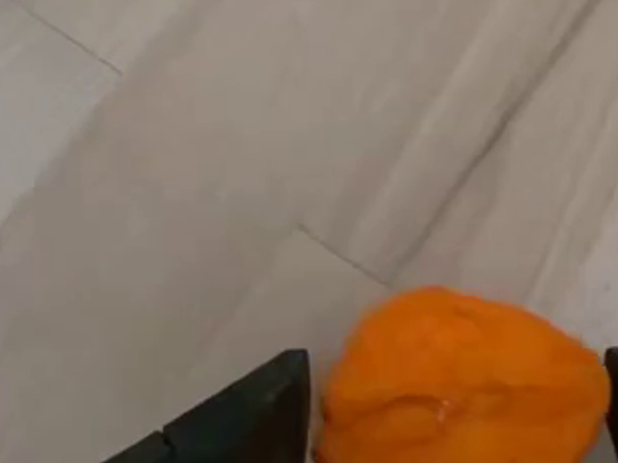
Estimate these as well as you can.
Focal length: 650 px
<question>What's the depth to the orange ball at pixel <455, 417>?</question>
<answer>around 0.082 metres</answer>
<question>What's the depth to point <302, 451>?</question>
<answer>around 0.098 metres</answer>
<question>What's the depth to point <441, 216>?</question>
<answer>around 0.118 metres</answer>
<question>What's the depth to point <524, 35>?</question>
<answer>around 0.124 metres</answer>
<question>What's the depth to point <105, 317>?</question>
<answer>around 0.125 metres</answer>
<question>What's the depth to point <542, 53>?</question>
<answer>around 0.122 metres</answer>
